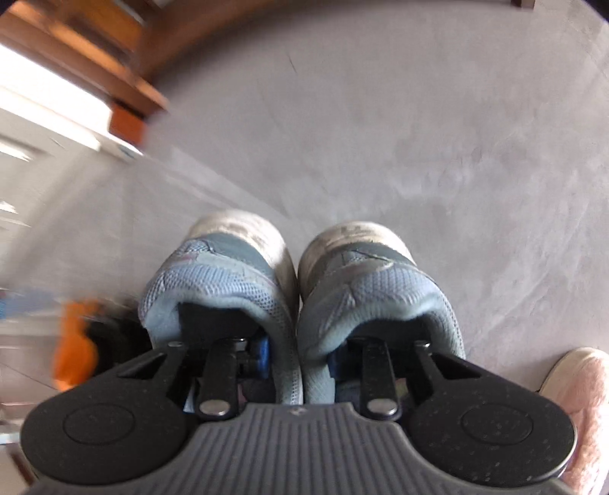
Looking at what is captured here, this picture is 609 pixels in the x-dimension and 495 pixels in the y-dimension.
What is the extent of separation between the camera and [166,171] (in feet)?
1.33

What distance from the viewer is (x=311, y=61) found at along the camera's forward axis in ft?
1.13

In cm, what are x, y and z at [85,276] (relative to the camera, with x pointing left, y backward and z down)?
(46.2, -46.1, 3.9)

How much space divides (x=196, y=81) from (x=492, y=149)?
0.49m

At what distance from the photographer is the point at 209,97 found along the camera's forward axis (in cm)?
40.0

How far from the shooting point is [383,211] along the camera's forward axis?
287 mm

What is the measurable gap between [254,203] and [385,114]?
195 mm

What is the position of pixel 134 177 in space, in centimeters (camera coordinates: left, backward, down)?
(31.3, -43.3, -14.6)

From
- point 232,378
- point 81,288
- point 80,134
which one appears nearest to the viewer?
point 232,378

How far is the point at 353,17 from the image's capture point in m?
0.34

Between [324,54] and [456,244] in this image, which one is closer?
[456,244]

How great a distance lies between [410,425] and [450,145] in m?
0.31

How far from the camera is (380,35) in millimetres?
315

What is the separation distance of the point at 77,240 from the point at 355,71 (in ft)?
2.14

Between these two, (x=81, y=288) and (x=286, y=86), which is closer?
(x=286, y=86)

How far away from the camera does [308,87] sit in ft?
1.11

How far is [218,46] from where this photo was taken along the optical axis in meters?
0.42

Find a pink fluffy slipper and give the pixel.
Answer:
(582, 400)
